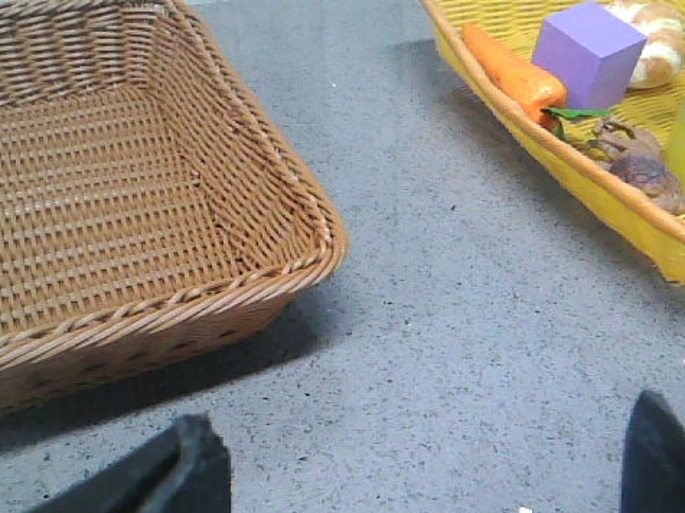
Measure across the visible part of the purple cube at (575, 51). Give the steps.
Real span ≈ 7.6 cm
Endpoints: (539, 37), (630, 74)
Span in pixels = √((630 - 539)² + (74 - 37)²) = 98 px
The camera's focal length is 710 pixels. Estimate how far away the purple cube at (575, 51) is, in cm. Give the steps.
Depth = focal length · real span / span in pixels = 710 · 7.6 / 98 = 55.1 cm
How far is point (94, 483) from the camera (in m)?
0.08
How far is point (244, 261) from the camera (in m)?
0.39
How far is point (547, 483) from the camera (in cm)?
32.0
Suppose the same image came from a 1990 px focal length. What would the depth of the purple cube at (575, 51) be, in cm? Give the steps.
Depth = focal length · real span / span in pixels = 1990 · 7.6 / 98 = 154.3 cm
